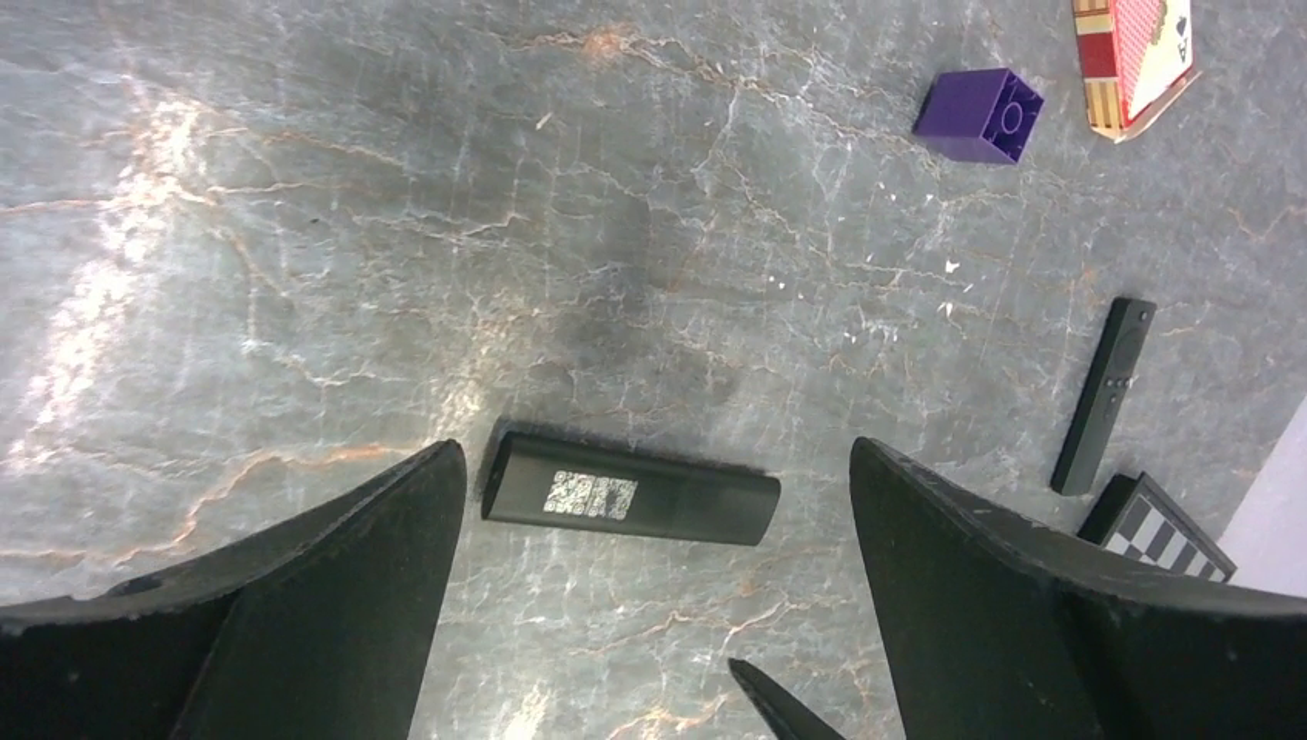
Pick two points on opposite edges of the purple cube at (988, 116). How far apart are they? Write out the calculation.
Real size ≈ 4.9 cm
Opposite edges: (929, 93), (1028, 133)
Size in pixels = √((1028 − 929)² + (133 − 93)²) = 107 px
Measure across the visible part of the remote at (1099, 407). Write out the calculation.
Real size ≈ 15.0 cm
Opposite edges: (1068, 496), (1137, 299)
Size in pixels = √((1137 − 1068)² + (496 − 299)²) = 209 px
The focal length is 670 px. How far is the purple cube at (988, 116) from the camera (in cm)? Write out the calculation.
Depth = focal length × real size / size in pixels = 670 × 4.9 / 107 = 30.7 cm
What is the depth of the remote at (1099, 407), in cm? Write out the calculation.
Depth = focal length × real size / size in pixels = 670 × 15.0 / 209 = 48.1 cm
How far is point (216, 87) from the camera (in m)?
0.197
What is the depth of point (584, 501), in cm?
28.8
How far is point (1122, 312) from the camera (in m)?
0.457
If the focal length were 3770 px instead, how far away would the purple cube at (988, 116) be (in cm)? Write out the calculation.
Depth = focal length × real size / size in pixels = 3770 × 4.9 / 107 = 172.6 cm
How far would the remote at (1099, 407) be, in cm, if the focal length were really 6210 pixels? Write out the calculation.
Depth = focal length × real size / size in pixels = 6210 × 15.0 / 209 = 445.7 cm
